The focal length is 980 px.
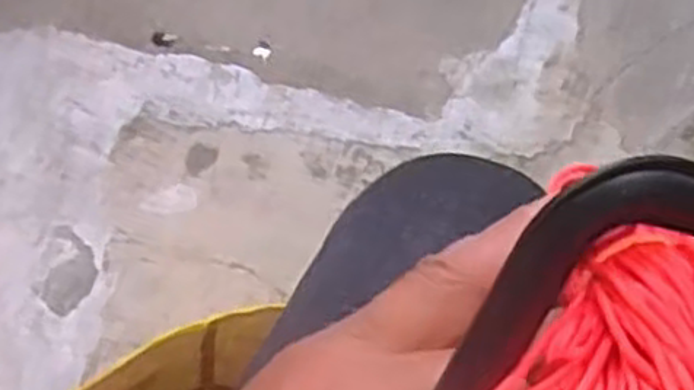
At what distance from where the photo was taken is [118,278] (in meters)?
0.98

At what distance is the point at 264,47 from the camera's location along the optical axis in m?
1.14

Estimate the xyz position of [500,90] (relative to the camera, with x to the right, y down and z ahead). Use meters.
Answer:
(0.181, -0.123, 1.136)

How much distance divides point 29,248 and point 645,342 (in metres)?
0.85

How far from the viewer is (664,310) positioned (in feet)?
0.73

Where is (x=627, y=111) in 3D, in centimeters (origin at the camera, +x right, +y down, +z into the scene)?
(32.4, -9.7, 111.2)

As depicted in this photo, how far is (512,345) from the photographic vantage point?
0.21 metres

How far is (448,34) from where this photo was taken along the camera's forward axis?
3.793ft

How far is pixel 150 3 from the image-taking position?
1.15m

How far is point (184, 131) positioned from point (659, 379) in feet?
2.93

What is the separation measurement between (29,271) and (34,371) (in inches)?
3.90

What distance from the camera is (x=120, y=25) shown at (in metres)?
1.13

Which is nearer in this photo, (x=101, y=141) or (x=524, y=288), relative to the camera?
(x=524, y=288)

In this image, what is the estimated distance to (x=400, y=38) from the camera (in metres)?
1.15

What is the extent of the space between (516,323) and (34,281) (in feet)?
2.71

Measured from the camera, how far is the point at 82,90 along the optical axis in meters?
1.08

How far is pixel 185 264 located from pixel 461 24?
440 mm

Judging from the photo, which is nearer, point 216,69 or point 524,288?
point 524,288

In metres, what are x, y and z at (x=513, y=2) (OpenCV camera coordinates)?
(0.208, -0.240, 1.195)

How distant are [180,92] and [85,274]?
0.24 metres
